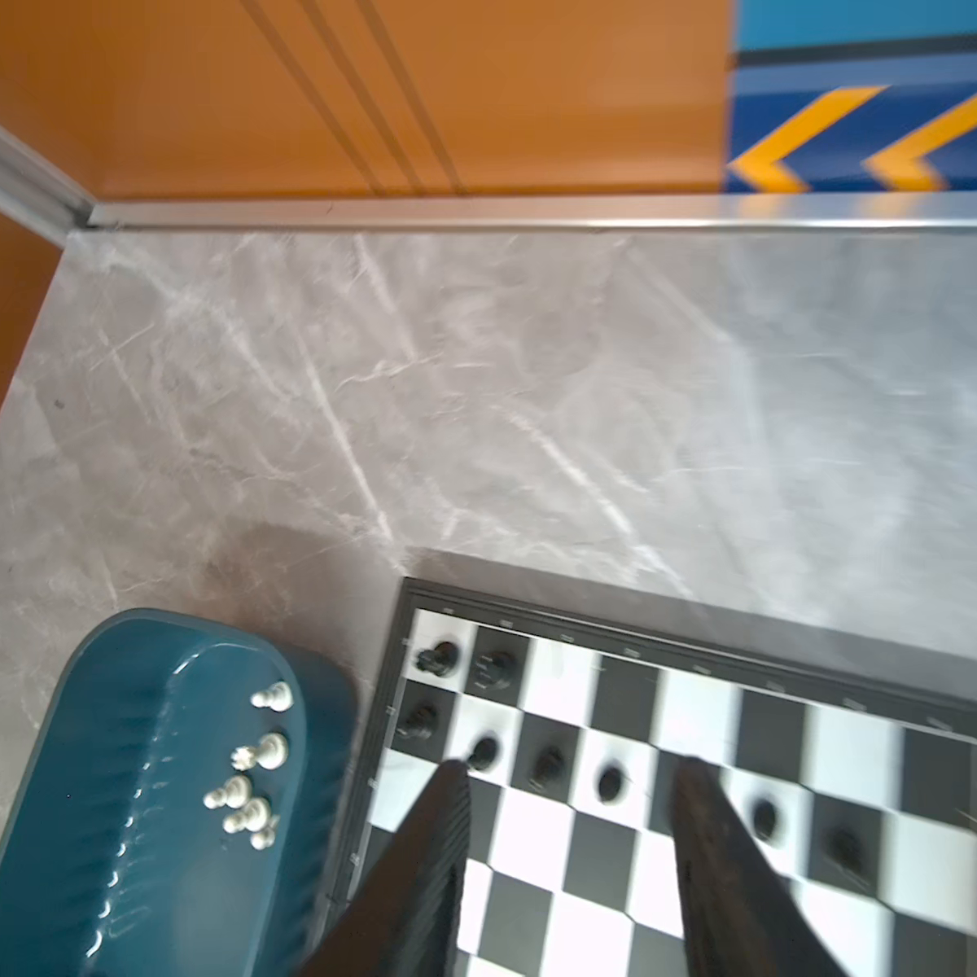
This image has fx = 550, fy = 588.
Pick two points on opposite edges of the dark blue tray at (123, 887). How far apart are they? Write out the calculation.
True size ≈ 16.9 cm
Opposite edges: (23, 778), (321, 872)
Size in the image = √((321 − 23)² + (872 − 778)²) = 312 px
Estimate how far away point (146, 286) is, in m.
0.464
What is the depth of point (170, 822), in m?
0.338
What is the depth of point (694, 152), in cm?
36.6
